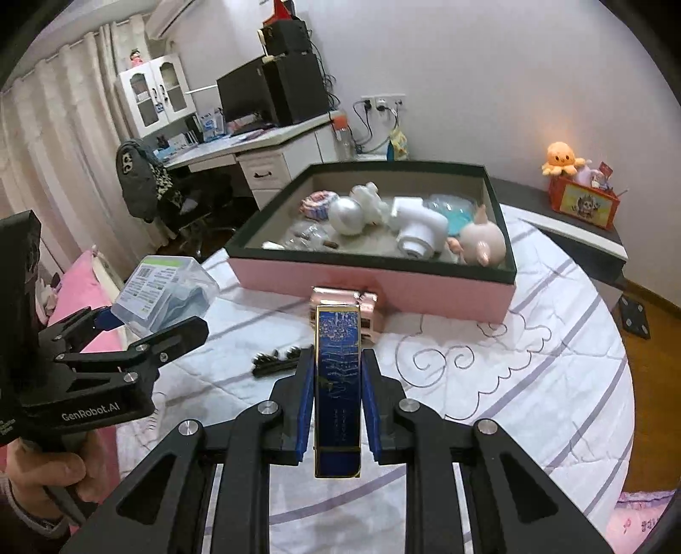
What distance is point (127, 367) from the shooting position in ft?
0.306

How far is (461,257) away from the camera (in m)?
0.201

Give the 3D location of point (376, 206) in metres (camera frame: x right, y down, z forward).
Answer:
(0.048, -0.102, 0.302)

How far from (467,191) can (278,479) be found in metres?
0.407

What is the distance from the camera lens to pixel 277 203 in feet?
1.119

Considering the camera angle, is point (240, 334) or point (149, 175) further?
point (149, 175)

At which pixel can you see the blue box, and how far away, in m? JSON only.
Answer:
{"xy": [338, 383], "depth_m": 0.100}

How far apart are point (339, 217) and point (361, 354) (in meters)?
0.220

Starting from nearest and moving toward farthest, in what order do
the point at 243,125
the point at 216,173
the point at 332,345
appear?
1. the point at 332,345
2. the point at 243,125
3. the point at 216,173

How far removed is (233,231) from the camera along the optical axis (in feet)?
6.025

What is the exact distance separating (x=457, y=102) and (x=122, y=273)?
9.230 ft

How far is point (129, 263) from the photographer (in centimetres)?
188.1

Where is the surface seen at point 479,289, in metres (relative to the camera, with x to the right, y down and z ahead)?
(0.111, -0.002, 0.182)

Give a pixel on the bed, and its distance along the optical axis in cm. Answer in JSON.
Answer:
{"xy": [531, 383], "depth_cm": 15.2}

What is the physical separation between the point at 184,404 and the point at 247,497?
0.690 ft

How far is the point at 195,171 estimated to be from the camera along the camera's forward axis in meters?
1.507

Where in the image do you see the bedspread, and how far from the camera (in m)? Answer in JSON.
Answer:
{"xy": [510, 383], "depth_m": 0.159}

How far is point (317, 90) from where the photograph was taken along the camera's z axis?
104.7cm

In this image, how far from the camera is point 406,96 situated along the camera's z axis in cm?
98.1

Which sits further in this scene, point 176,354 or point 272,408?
point 176,354
